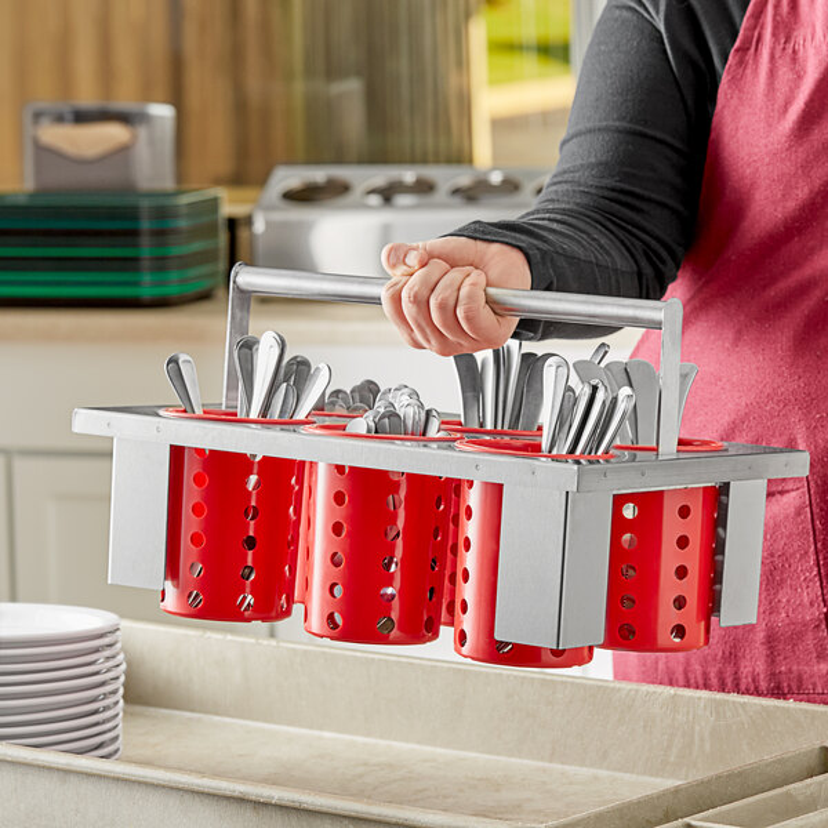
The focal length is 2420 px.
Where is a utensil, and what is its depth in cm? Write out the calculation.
Position in the image: (552, 398)
Endpoints: (545, 453), (558, 356)
Apparent size = √((558 - 545)² + (453 - 356)²) = 98 px
Real size ≈ 6.2 cm
Depth = focal length · real size / apparent size = 2420 · 6.2 / 98 = 153.1 cm
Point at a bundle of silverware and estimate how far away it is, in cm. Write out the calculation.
Position in the image: (559, 403)
Endpoints: (460, 387), (681, 409)
Apparent size = √((681 - 460)² + (409 - 387)²) = 222 px
Real size ≈ 15.0 cm
Depth = focal length · real size / apparent size = 2420 · 15.0 / 222 = 163.5 cm
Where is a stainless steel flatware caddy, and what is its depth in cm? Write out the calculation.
Position in the image: (537, 503)
Endpoints: (73, 425), (758, 536)
Apparent size = √((758 - 73)² + (536 - 425)²) = 694 px
Real size ≈ 44.8 cm
Depth = focal length · real size / apparent size = 2420 · 44.8 / 694 = 156.2 cm
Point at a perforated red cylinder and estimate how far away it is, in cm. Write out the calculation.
Position in the image: (486, 588)
Endpoints: (462, 483), (515, 665)
Apparent size = √((515 - 462)² + (665 - 483)²) = 190 px
Real size ≈ 12.3 cm
Depth = focal length · real size / apparent size = 2420 · 12.3 / 190 = 156.7 cm
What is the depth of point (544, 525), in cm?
149.8
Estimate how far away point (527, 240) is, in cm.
179.2
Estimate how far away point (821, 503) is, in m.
1.93
